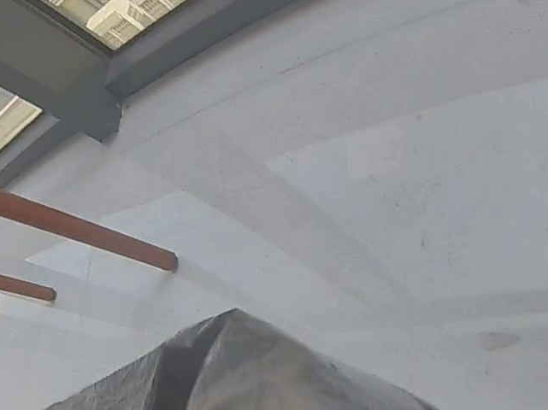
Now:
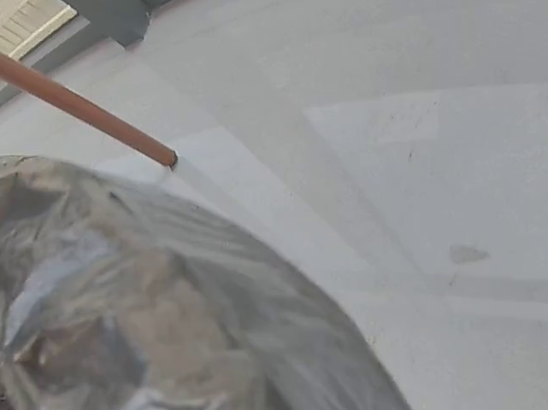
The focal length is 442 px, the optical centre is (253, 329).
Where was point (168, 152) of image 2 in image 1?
[167, 255]
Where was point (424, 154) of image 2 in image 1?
[440, 237]
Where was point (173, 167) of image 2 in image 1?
[175, 270]
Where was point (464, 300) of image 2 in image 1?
[506, 386]
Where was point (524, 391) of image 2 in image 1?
out of view
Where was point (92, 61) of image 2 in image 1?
[68, 155]
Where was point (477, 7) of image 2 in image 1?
[464, 70]
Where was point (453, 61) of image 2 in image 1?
[451, 133]
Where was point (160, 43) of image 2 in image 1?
[137, 135]
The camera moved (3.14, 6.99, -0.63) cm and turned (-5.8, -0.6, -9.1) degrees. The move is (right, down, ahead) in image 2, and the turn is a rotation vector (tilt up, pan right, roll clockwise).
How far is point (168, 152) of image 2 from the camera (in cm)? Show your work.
Match in image 1: (167, 255)
Lens distortion: too large to triangulate
Depth ≈ 58.3 cm
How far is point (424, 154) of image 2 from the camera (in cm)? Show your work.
Match in image 1: (440, 237)
Lens distortion: too large to triangulate
Depth ≈ 38.6 cm
